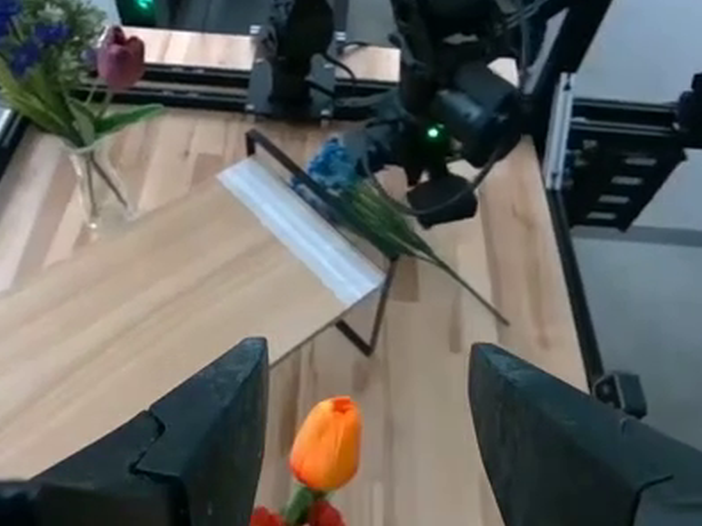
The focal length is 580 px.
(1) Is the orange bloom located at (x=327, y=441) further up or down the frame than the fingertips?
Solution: down
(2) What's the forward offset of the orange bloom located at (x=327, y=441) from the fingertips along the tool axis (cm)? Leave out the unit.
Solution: 12.9
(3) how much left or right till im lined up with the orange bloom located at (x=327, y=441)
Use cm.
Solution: 0.9 to the left
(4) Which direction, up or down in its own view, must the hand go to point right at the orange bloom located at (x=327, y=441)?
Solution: down
